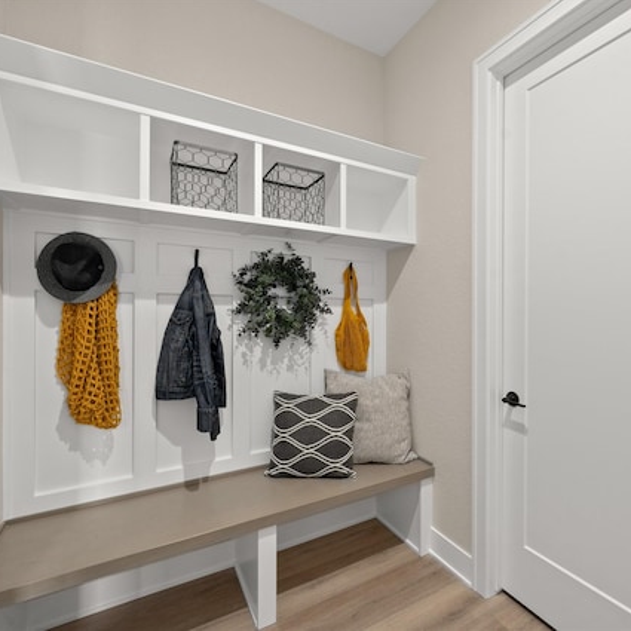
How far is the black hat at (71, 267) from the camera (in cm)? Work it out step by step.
Opposite edges: (35, 267), (117, 267)
Real size ≈ 31.8 cm
Size in the image = 117 − 35 = 82 px
Focal length ≈ 380 px
Depth = focal length × real size ÷ size in the image = 380 × 31.8 ÷ 82 = 147.4 cm
